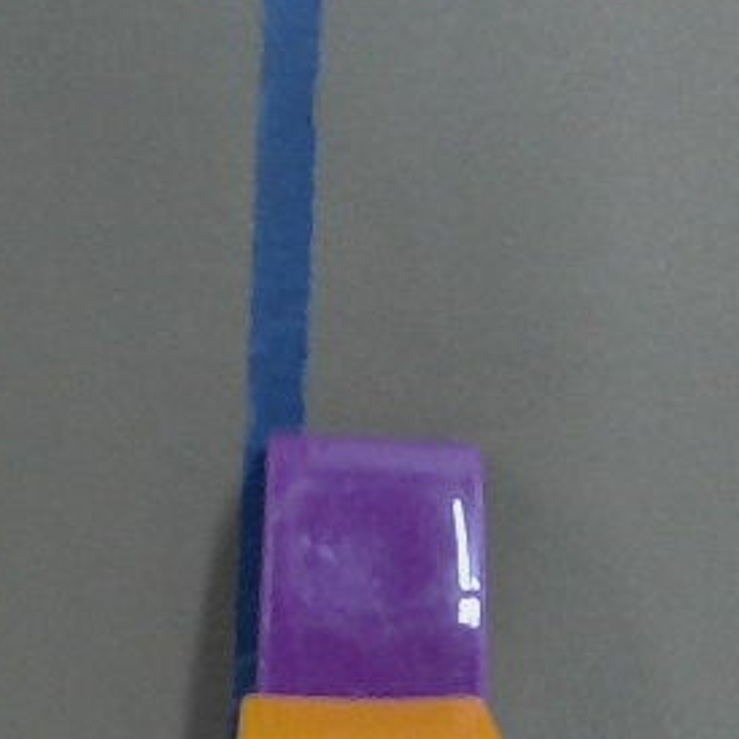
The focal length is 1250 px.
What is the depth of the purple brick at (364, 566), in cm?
17.7
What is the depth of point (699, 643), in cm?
20.2
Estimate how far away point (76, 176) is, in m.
0.20
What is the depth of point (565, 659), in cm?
20.2
